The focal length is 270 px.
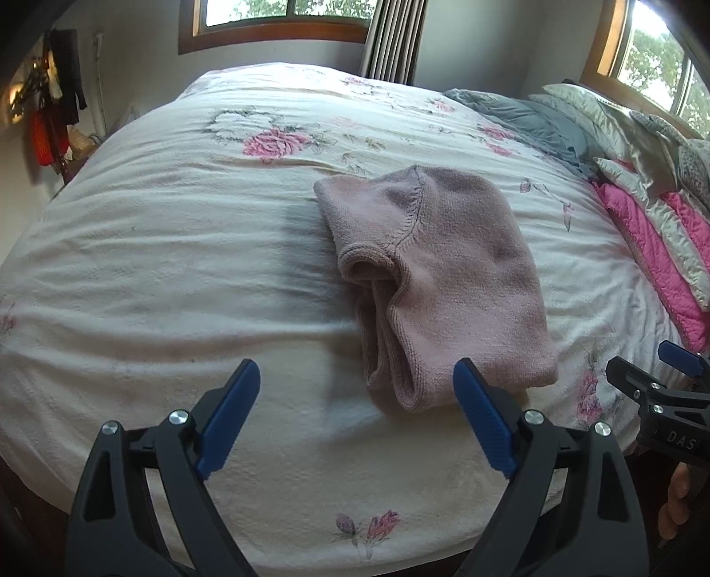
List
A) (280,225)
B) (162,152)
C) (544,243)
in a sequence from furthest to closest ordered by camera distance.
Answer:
(544,243), (162,152), (280,225)

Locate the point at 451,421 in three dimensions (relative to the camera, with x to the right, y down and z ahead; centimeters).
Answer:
(8.4, 11.6, 21.2)

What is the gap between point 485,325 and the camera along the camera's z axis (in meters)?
0.222

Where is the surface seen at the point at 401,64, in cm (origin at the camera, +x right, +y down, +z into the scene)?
(29.9, -151.8, 133.0)

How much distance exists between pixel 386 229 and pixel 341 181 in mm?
111

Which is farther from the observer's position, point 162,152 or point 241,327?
point 162,152

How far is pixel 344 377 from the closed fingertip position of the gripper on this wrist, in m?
0.083

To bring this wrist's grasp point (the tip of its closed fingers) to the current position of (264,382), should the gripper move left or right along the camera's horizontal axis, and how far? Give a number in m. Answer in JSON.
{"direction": "left", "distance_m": 0.067}

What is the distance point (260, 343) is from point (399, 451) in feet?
0.459

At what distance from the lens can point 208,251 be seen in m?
0.228

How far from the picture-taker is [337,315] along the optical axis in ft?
0.760

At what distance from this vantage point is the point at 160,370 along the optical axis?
160mm

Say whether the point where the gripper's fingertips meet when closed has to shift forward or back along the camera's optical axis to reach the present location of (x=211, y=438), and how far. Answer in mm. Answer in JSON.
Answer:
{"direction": "back", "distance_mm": 63}

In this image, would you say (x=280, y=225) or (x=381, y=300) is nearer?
(x=381, y=300)

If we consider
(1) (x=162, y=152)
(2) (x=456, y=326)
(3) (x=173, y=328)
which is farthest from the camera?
(1) (x=162, y=152)

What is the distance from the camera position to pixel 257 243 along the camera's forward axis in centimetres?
24.7

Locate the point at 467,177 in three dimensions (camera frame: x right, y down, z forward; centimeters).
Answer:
(13.6, -14.0, 29.5)

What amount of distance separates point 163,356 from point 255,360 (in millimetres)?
77

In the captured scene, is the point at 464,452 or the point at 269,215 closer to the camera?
the point at 464,452

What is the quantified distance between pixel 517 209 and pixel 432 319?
0.369m

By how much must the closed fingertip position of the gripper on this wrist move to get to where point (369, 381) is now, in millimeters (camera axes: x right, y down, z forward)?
(10, 37, 80)

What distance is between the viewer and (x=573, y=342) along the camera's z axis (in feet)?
0.961

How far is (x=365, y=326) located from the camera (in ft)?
0.775

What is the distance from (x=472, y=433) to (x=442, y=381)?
0.089 m

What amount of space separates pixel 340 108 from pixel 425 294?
568 mm

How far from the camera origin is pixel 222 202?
273 mm

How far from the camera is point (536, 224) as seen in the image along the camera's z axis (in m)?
0.427
